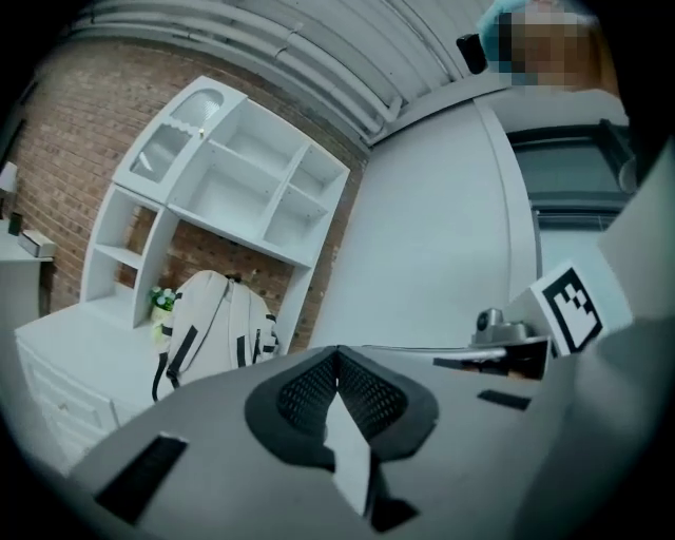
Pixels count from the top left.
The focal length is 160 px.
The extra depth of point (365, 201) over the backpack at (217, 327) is 77.7 centimeters.
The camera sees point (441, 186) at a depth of 71.2 centimeters.
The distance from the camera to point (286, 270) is 101.3 centimeters.
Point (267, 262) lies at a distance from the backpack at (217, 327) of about 57.3 centimeters.
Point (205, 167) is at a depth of 56.3 centimeters.
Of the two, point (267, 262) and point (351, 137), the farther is point (351, 137).
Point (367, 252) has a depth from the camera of 98.4 centimeters.
